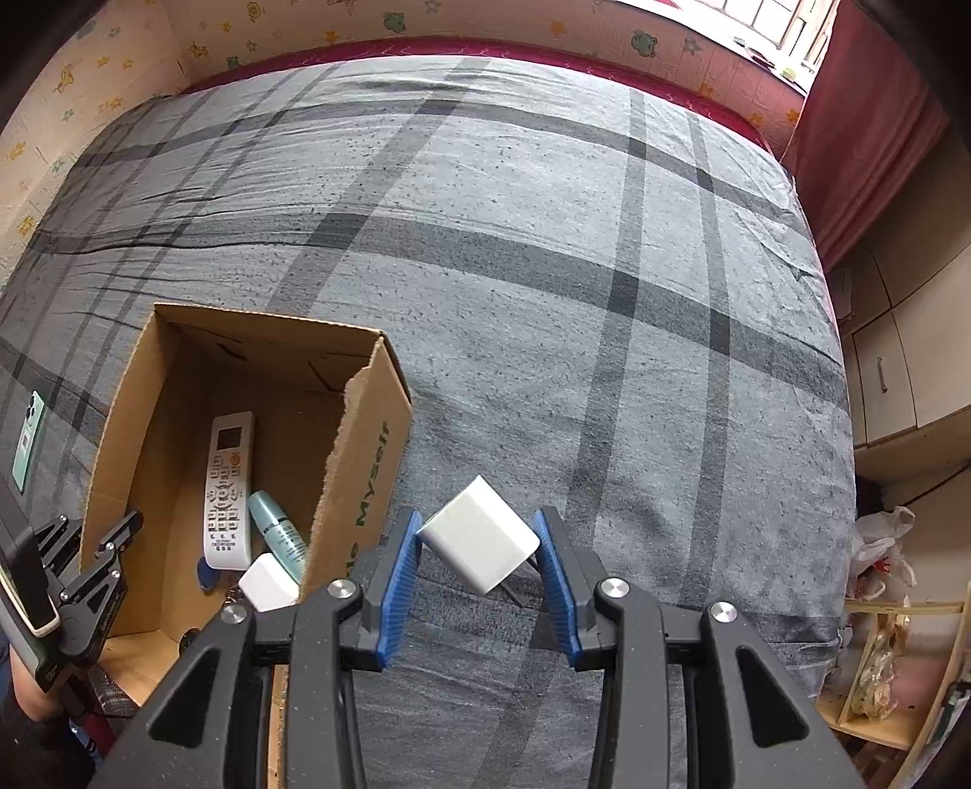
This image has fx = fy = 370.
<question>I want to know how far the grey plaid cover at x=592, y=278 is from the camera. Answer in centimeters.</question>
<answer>About 33.6 centimeters</answer>
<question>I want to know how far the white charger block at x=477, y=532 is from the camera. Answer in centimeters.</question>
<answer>About 10.8 centimeters</answer>
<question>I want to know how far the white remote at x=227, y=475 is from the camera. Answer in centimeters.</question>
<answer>About 25.6 centimeters</answer>
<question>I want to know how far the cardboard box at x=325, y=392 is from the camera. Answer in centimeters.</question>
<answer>About 29.5 centimeters</answer>
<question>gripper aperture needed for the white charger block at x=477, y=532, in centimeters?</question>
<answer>About 2.8 centimeters</answer>
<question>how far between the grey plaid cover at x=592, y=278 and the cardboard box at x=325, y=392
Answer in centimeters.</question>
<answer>About 26.9 centimeters</answer>
